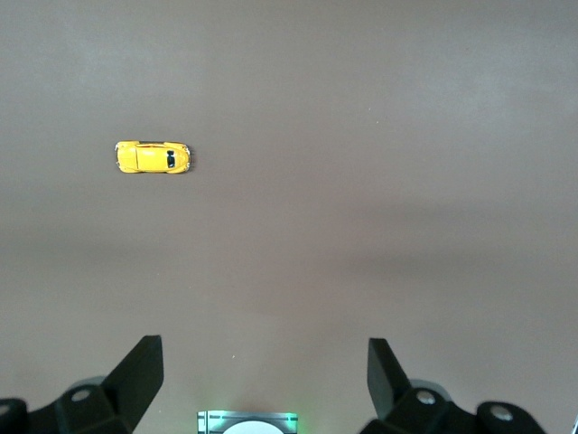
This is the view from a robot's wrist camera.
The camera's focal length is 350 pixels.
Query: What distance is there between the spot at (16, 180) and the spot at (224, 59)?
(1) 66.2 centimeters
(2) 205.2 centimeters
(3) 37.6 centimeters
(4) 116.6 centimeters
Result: (3) 37.6 centimeters
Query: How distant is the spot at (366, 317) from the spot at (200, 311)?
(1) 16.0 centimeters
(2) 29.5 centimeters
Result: (2) 29.5 centimeters
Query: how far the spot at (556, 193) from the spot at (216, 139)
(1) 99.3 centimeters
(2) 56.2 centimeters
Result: (2) 56.2 centimeters
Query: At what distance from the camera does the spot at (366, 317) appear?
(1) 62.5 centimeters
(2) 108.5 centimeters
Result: (1) 62.5 centimeters
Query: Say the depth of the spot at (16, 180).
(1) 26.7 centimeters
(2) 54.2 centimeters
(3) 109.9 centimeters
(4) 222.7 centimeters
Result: (2) 54.2 centimeters
